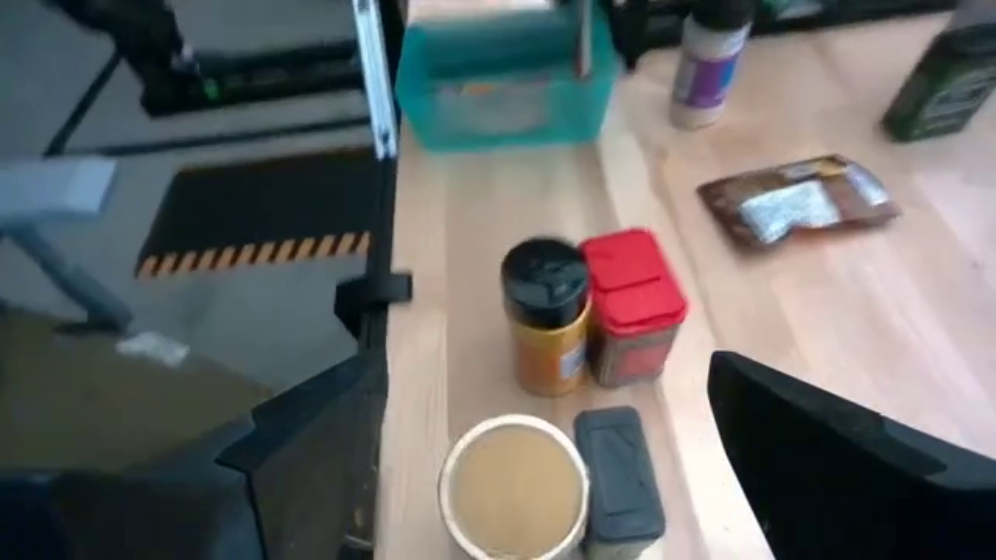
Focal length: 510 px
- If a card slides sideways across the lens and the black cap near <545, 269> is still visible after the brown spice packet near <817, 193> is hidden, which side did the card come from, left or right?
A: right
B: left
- A
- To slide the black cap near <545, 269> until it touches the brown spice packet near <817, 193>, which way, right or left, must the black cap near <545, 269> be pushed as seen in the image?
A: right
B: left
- A
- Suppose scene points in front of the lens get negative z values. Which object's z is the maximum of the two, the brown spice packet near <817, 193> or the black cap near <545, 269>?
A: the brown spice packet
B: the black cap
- B
